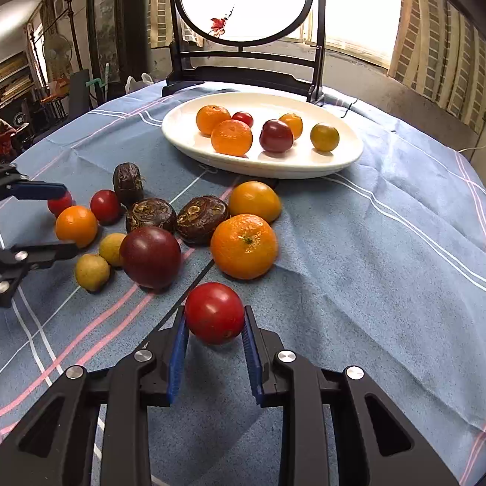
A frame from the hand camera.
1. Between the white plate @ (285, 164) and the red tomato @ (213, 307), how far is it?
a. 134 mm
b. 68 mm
a
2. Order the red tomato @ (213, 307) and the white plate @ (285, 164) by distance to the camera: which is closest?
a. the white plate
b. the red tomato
b
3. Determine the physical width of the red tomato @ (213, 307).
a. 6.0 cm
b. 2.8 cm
b
